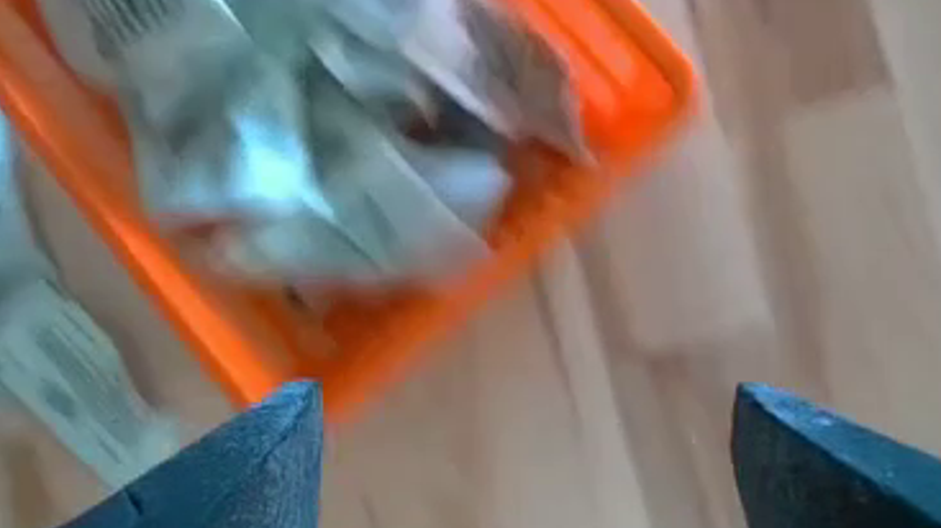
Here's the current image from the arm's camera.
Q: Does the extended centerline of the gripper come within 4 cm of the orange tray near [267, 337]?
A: no
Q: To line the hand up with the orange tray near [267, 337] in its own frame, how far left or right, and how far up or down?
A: 5.6 cm left, then 2.8 cm down
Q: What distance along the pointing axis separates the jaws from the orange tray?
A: 8.4 cm
